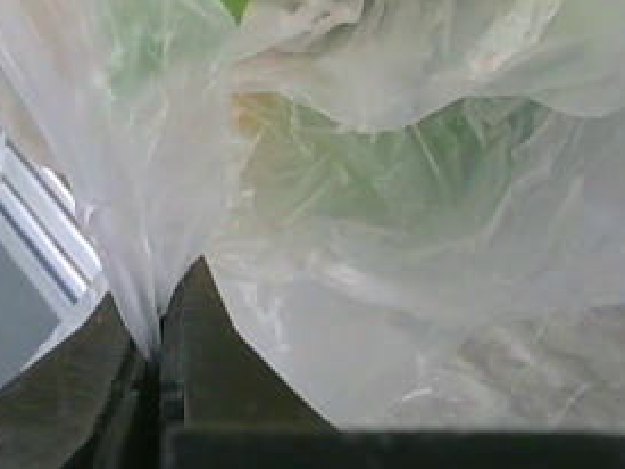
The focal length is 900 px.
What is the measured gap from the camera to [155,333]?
105 mm

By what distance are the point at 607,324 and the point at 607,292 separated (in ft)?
0.035

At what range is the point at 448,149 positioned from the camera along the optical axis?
0.867 feet

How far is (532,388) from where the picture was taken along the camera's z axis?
297 mm

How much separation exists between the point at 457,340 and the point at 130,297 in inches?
8.22

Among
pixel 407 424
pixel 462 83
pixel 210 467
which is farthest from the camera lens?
pixel 407 424

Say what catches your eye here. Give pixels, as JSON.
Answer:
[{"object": "film", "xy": [162, 185]}]

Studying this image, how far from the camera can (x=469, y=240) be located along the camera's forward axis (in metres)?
0.276

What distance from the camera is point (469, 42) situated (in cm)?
21.4

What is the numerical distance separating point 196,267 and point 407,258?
6.13 inches

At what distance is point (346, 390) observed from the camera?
0.353m

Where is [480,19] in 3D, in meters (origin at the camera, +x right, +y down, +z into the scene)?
(0.039, -0.051, 0.214)

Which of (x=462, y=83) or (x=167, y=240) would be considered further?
(x=462, y=83)

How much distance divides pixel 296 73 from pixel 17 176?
31.2 centimetres

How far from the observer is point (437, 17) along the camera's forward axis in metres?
0.216

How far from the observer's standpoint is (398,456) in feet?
0.114

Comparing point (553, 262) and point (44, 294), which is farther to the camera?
point (44, 294)

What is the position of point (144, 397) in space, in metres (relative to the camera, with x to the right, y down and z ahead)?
(-0.017, 0.017, 0.092)
